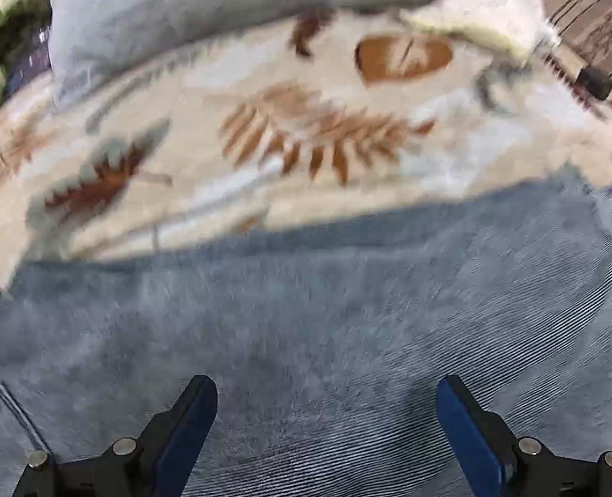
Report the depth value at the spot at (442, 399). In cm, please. 9.6
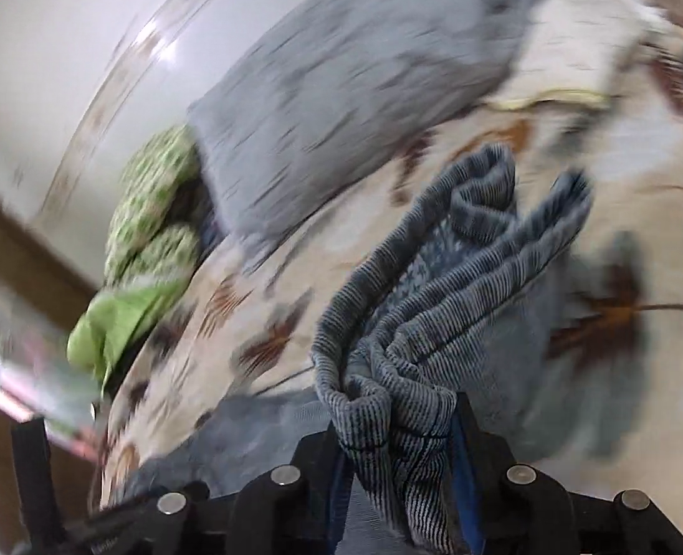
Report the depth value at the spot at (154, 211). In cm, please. 74.3
